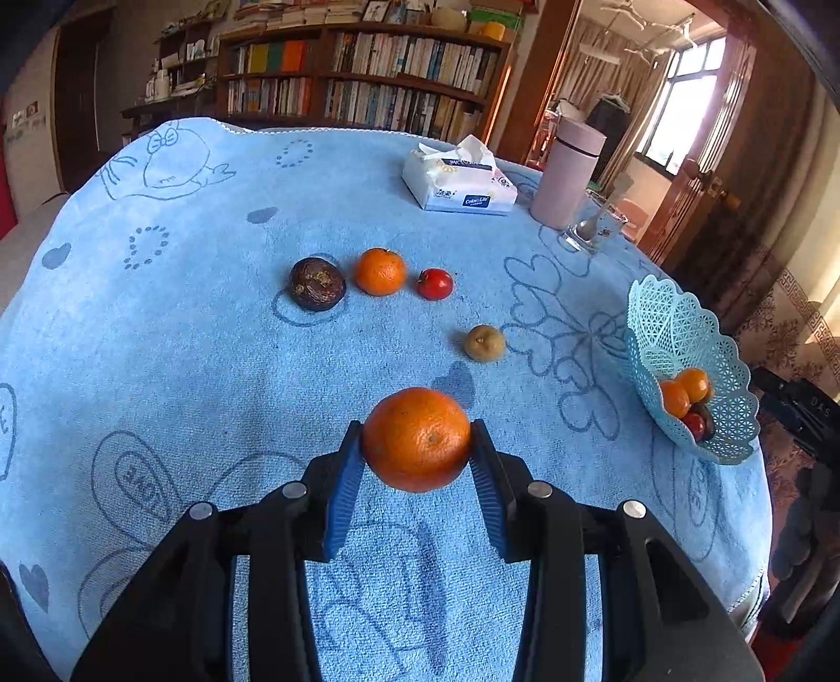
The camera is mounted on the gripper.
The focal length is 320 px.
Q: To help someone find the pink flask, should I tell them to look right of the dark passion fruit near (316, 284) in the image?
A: yes
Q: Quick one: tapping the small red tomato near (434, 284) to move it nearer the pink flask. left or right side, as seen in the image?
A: left
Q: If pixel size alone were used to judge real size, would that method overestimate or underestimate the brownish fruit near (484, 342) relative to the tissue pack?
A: overestimate
